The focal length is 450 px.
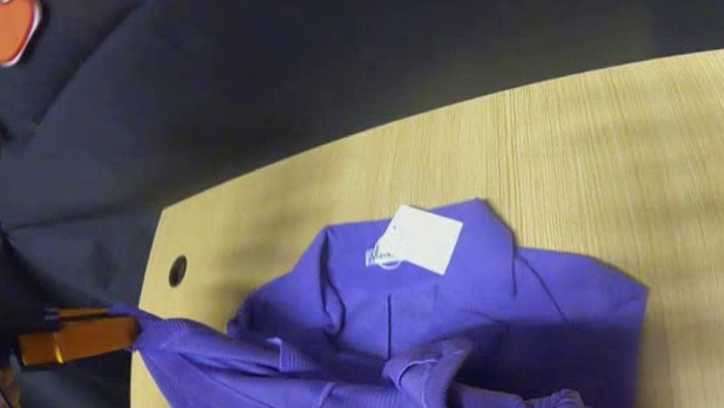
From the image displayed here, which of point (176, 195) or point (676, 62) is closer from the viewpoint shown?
point (676, 62)

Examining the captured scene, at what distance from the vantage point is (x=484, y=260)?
316 millimetres

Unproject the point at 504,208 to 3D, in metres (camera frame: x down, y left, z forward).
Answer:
(0.003, -0.115, 0.344)

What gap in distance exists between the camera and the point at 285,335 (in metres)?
0.40

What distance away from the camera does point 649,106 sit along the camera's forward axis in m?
0.31

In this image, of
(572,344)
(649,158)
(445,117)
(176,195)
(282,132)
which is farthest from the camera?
(176,195)

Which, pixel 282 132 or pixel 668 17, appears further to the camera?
pixel 282 132

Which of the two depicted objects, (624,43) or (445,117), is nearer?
(624,43)

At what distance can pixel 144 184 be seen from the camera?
1.973ft

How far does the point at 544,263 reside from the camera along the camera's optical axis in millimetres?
291

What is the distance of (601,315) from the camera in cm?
24.7

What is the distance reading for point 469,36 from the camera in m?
0.32

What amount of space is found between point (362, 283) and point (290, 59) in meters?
0.22

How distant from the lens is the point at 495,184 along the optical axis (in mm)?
362

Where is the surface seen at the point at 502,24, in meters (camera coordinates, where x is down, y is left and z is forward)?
(-0.155, -0.093, 0.294)

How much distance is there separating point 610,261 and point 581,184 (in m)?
0.08

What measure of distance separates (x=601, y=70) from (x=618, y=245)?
204 mm

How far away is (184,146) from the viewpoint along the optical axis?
497mm

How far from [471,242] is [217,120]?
298 mm

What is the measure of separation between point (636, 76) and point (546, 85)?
3.50 inches

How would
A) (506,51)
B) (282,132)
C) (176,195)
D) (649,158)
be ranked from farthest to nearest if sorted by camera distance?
(176,195), (282,132), (506,51), (649,158)

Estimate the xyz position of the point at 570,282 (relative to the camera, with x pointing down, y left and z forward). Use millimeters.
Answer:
(61, -141, 272)

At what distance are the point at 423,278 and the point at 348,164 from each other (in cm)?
19.9
